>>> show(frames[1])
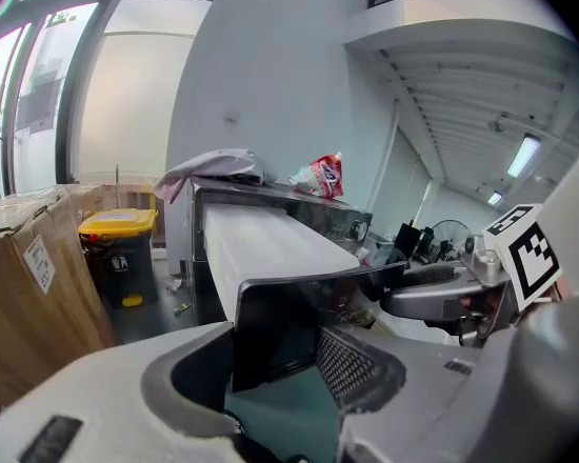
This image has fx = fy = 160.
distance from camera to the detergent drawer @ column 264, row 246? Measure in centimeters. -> 16.2 cm.
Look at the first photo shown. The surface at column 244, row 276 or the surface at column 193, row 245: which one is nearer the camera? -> The surface at column 244, row 276.
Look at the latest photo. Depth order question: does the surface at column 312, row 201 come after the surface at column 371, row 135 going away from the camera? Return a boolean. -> False
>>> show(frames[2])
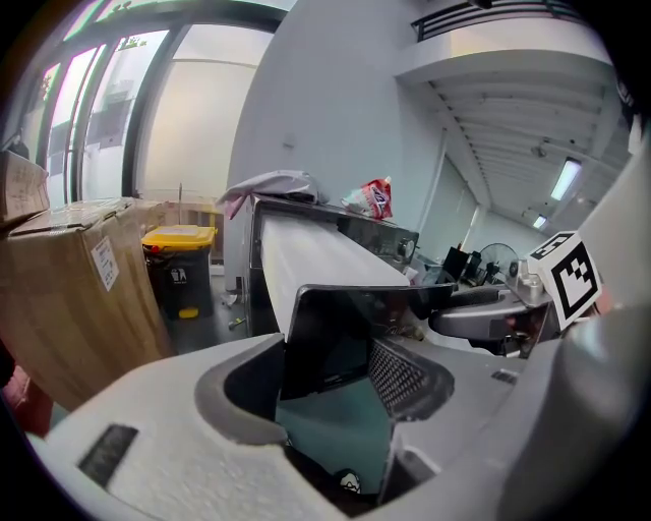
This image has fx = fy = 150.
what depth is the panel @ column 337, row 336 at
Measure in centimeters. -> 10.4 cm.
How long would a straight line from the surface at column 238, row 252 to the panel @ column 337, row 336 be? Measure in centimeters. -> 117.9 cm.
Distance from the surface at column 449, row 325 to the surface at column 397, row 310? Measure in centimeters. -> 6.7 cm.
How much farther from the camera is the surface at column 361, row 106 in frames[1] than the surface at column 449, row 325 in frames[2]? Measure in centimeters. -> 131.4 cm.
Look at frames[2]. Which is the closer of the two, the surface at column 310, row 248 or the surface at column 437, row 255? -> The surface at column 310, row 248.
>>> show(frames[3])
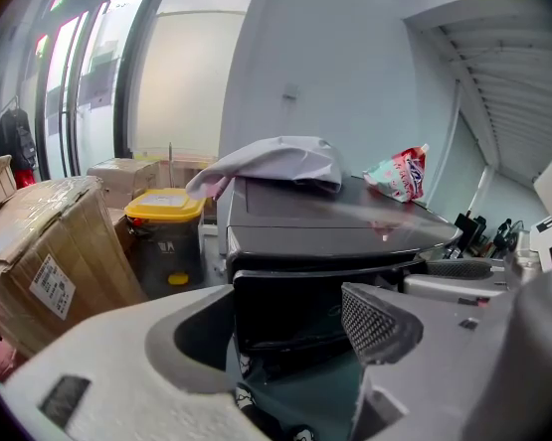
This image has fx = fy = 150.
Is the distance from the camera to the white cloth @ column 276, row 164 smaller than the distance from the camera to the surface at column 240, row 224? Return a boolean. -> False
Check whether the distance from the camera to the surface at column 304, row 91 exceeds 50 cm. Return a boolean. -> True
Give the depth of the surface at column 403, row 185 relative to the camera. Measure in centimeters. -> 34.4 cm.
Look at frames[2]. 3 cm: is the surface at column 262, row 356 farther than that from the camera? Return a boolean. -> True
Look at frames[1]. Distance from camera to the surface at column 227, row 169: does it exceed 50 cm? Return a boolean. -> False
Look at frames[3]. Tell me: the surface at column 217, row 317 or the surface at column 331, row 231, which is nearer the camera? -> The surface at column 217, row 317.
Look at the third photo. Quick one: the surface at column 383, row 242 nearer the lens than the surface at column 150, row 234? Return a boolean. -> True
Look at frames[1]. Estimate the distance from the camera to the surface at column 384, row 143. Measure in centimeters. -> 189.3 cm.
